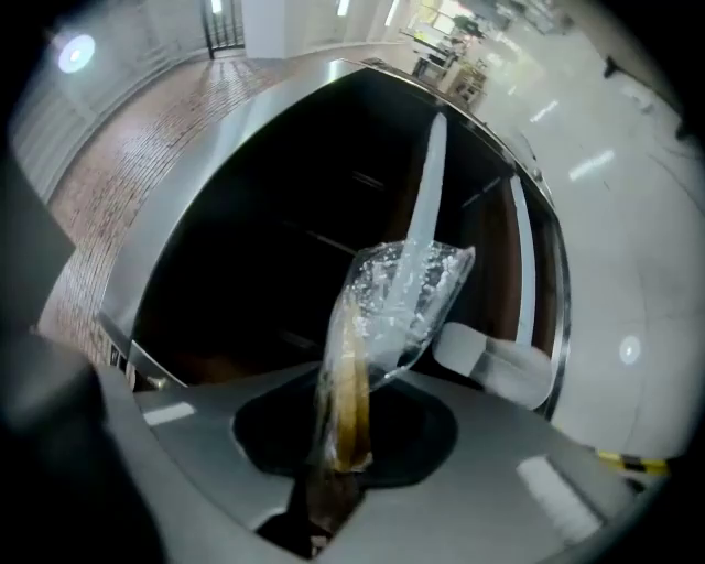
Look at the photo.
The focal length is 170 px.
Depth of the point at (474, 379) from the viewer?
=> The depth is 27.3 cm.
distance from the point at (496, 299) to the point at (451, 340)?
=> roughly 15.2 cm
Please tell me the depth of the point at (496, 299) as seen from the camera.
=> Somewhere near 32.6 cm.
